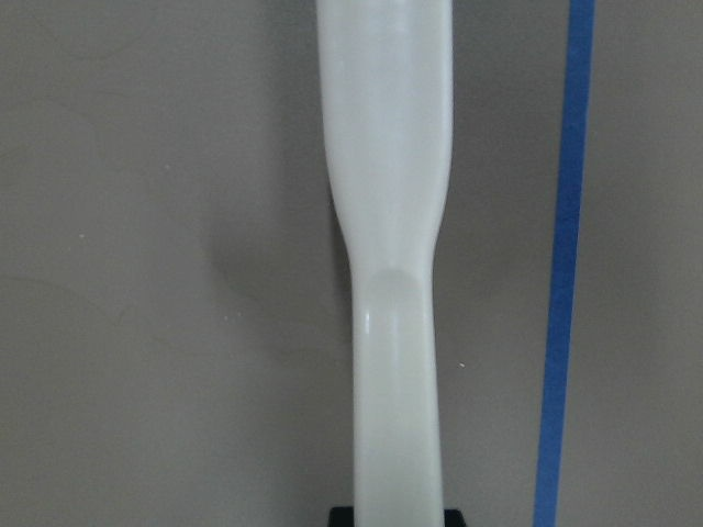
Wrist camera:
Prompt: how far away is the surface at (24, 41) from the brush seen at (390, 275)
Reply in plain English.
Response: The distance is about 18.8 cm.

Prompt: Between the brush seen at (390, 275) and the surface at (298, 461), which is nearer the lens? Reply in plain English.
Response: Looks like the brush seen at (390, 275).

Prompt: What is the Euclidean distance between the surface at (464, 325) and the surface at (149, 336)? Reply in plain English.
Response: Around 13.7 cm, point to point.

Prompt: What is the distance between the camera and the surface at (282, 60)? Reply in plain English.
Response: Its depth is about 20.6 cm.

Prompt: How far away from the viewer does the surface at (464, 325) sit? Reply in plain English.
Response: About 21.8 cm.

